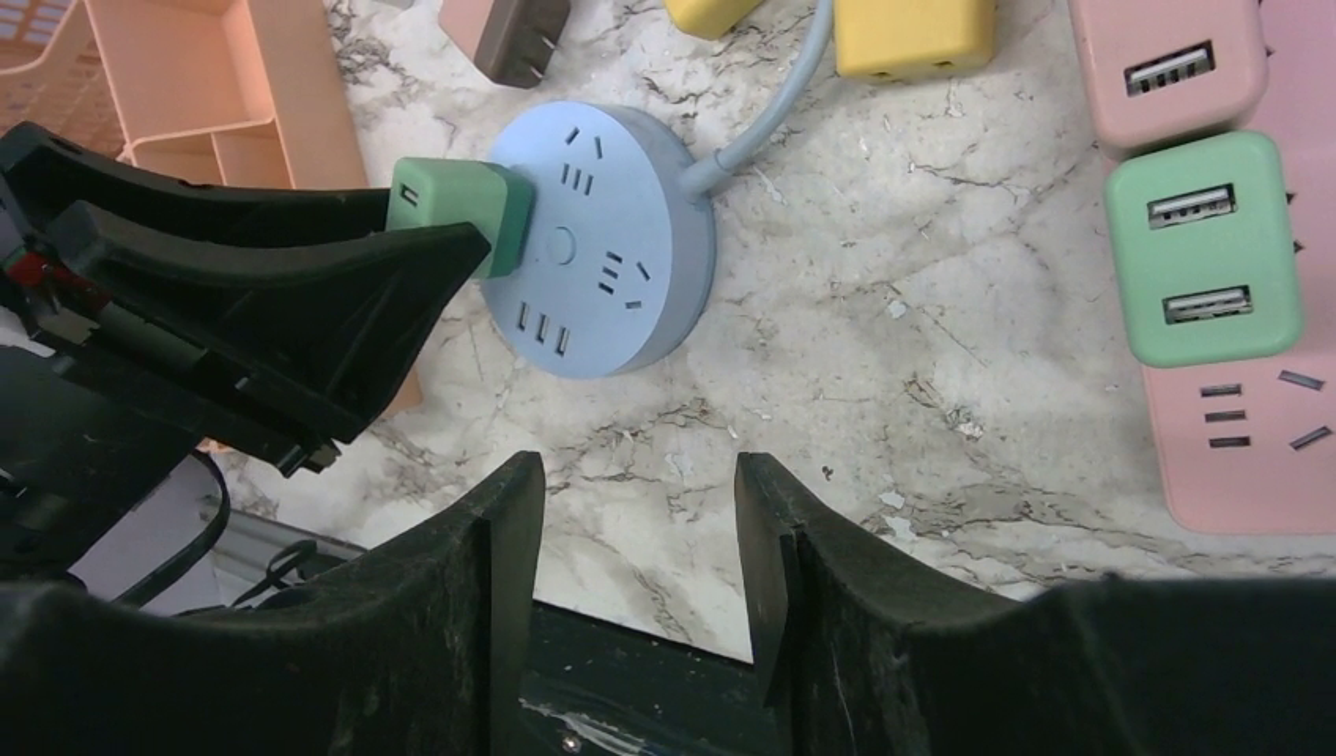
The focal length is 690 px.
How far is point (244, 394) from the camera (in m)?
0.196
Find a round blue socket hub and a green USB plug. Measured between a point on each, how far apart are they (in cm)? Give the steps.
Round blue socket hub: pixel (596, 306), depth ≈ 26.6 cm
Green USB plug: pixel (1194, 196), depth ≈ 12.0 cm
Gap across the image ≈ 12.3 cm
Depth gap = 26.6 − 12.0 = 14.6 cm
Distance = √(gap across the image² + depth gap²) = √(12.3² + 14.6²) = 19.1 cm
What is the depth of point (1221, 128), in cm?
11.9
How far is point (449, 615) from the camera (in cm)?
8.1
